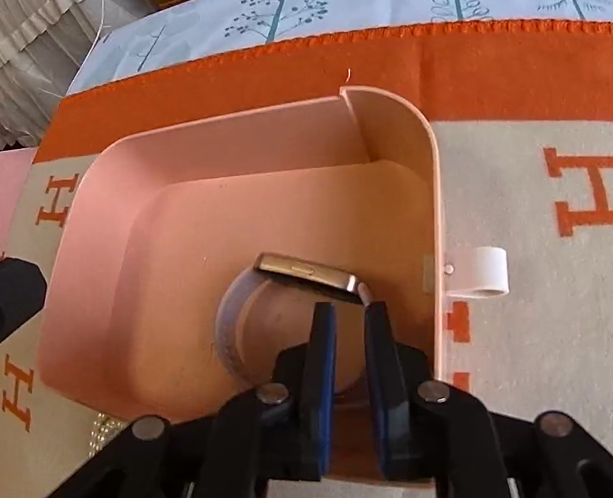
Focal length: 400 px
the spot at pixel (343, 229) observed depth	174 millimetres
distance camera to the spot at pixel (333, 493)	137 millimetres
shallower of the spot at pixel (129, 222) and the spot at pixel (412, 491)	the spot at pixel (412, 491)
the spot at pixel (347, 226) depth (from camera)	174 millimetres
